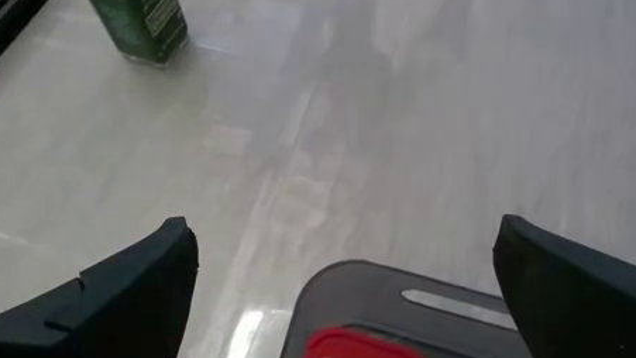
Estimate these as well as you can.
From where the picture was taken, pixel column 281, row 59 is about 14 in away.
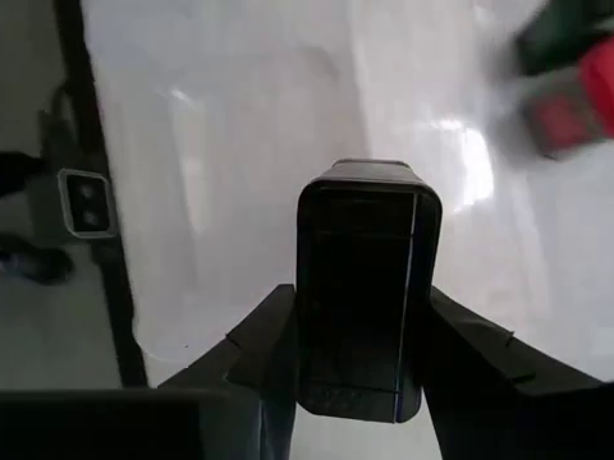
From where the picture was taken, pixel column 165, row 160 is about 12 in away.
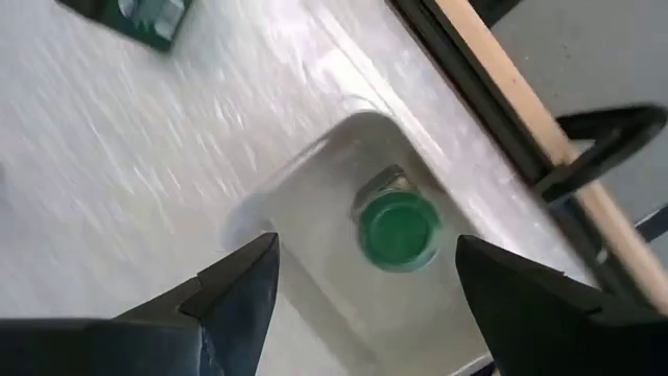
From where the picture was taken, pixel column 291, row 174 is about 12 in away.
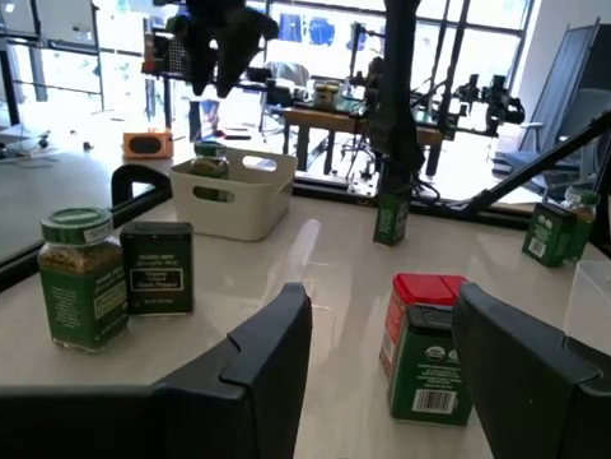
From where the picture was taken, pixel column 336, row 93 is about 90 in away.
